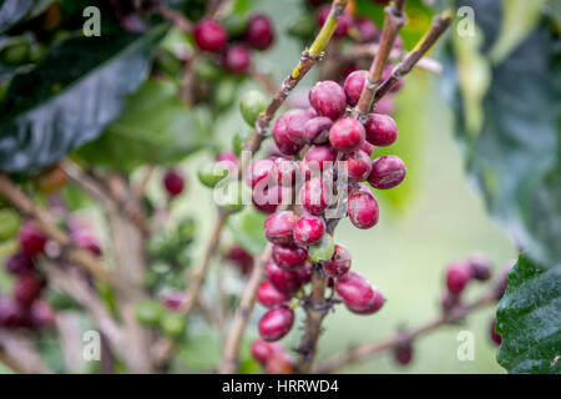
**Question:** Compare the green leaf @ x=151, y=130 with the ripe red coffee cherry @ x=284, y=137: which one is closer to the camera?
**Answer:** the ripe red coffee cherry

**Question:** Ignore everything else; how wide is the unripe green coffee berry @ x=252, y=106?
**Answer:** around 1 cm

**Question:** How wide is the cluster of coffee cherries @ x=234, y=39 where the fingers would close on it?
**Answer:** around 4 cm

